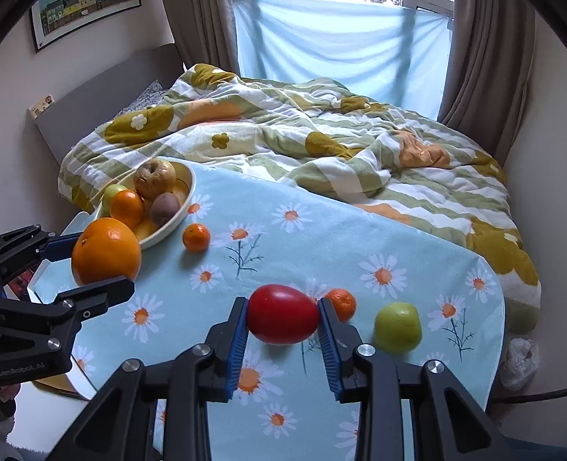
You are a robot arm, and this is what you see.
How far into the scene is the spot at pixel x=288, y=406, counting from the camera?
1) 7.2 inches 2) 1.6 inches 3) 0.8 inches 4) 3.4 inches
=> 1) 7.2 inches
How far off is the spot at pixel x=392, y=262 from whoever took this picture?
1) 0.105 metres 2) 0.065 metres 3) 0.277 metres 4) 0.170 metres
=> 3) 0.277 metres
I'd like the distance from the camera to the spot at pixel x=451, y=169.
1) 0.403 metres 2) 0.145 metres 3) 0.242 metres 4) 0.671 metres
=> 4) 0.671 metres
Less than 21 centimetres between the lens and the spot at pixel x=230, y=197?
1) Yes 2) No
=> 2) No
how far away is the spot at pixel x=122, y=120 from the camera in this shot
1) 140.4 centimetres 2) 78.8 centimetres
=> 2) 78.8 centimetres
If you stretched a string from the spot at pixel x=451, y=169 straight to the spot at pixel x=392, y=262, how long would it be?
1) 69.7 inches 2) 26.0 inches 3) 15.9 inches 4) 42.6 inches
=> 2) 26.0 inches
